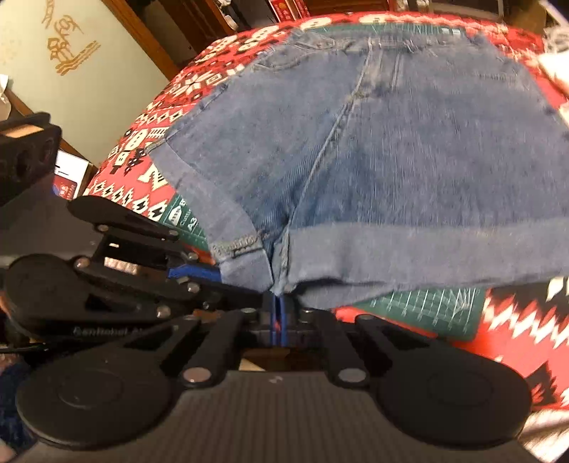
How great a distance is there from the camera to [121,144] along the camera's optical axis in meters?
0.469

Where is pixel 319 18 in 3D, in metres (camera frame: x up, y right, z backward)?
(0.460, 0.097, -0.420)

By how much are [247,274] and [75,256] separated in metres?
0.107

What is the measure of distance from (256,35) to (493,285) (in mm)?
644

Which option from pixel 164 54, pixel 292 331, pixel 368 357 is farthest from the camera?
pixel 164 54

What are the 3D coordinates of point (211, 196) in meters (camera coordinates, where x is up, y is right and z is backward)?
(0.035, -0.060, -0.243)

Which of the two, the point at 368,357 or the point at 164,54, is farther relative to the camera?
the point at 164,54

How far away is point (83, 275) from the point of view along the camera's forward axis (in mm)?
107

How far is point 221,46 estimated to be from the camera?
0.539 m

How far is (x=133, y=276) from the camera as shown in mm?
120

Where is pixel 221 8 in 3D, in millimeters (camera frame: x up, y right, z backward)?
(1457, -347, -1225)

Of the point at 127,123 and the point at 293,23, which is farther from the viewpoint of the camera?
the point at 127,123

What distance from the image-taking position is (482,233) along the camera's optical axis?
0.127 m

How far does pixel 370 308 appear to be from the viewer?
0.487 ft

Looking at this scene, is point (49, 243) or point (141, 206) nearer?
point (49, 243)

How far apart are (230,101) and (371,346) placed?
341mm

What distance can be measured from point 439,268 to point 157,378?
0.150 m

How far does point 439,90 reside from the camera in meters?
0.184

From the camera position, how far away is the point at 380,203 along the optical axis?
167mm

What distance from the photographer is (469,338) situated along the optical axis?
11.2cm

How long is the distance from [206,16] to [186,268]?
213.5 cm

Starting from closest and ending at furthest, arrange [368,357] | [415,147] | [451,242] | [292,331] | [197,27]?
[368,357]
[292,331]
[451,242]
[415,147]
[197,27]

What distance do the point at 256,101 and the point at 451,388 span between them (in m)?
0.325
